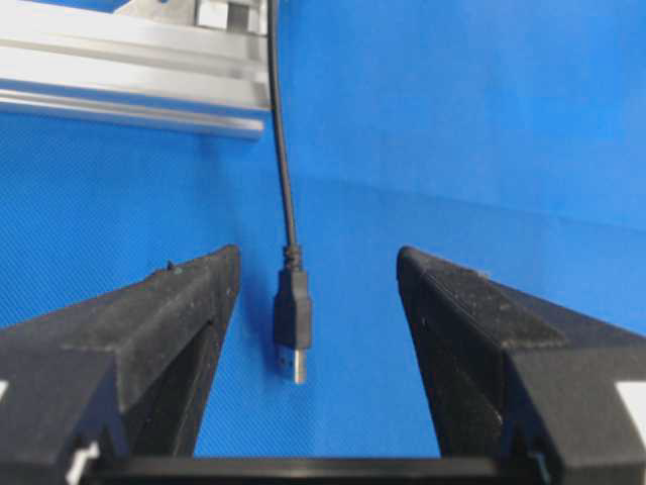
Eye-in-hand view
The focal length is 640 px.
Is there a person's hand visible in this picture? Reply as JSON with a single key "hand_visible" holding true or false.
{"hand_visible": false}
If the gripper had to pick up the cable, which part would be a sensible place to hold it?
Hold it gently by the dark casing of the connector rather than pulling on the thin cord.
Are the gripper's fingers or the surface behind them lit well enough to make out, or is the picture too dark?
The picture is bright enough to make out both the fingers and the surface clearly.
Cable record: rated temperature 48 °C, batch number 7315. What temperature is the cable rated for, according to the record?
48 °C
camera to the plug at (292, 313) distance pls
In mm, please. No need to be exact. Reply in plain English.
219 mm from the camera.
